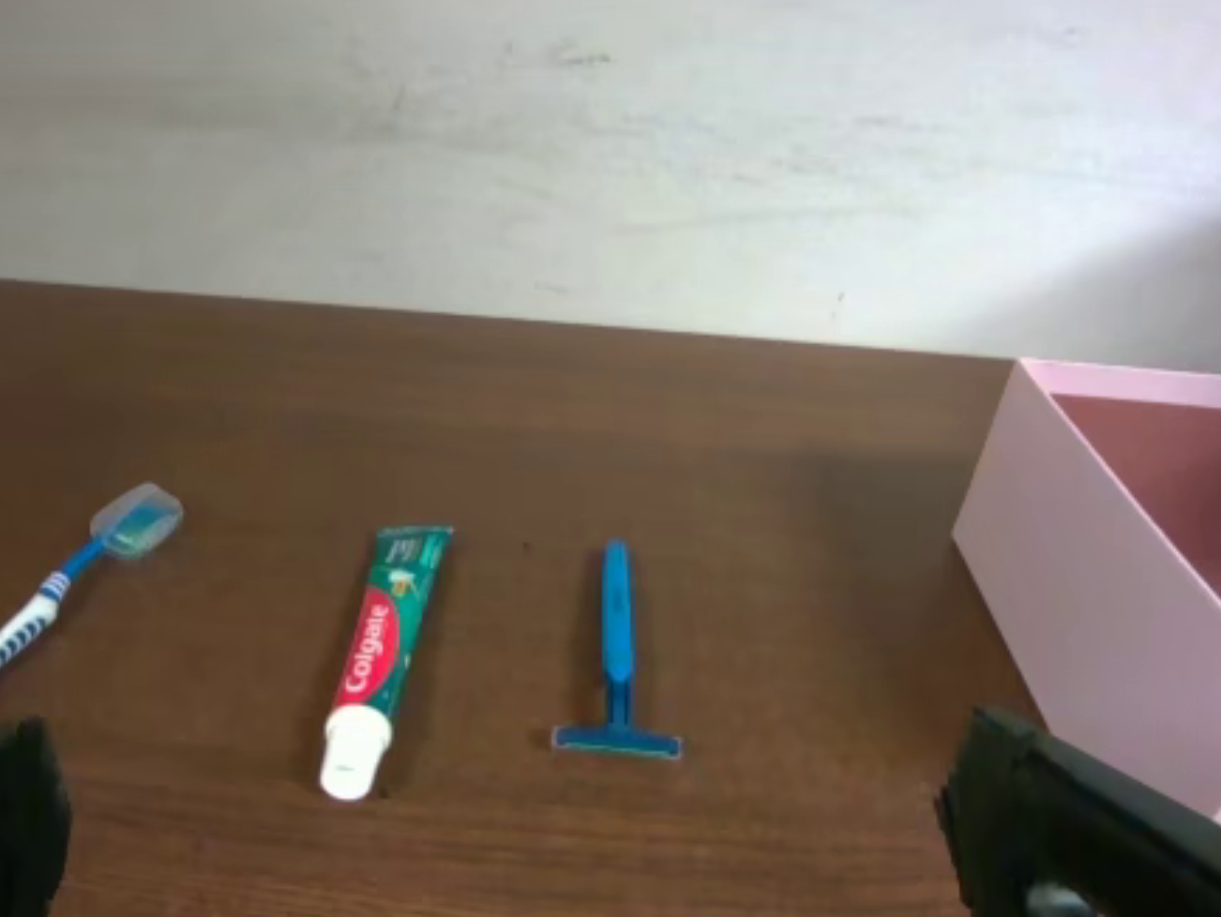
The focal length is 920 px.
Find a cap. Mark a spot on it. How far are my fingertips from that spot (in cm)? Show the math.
Where the fingertips would meet: at (505, 761), depth ~ 9.5 cm
Cap: at (358, 732), depth ~ 28.6 cm
Ahead = object depth - fingertip depth = 28.6 - 9.5 = 19.1 cm
Right of the fingertips ~ -4.8 cm
Down from the fingertips ~ 5.8 cm
Straight-line distance = sqrt(ahead**2 + right**2 + down**2) = sqrt(19.1**2 + (-4.8)**2 + 5.8**2) = 20.5 cm
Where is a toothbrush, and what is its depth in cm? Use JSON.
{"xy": [139, 518], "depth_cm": 39.1}
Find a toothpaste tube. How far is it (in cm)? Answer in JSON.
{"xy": [409, 547], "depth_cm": 38.0}
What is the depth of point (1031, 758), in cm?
8.1
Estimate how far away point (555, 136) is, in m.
0.56
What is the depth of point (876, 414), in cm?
53.3
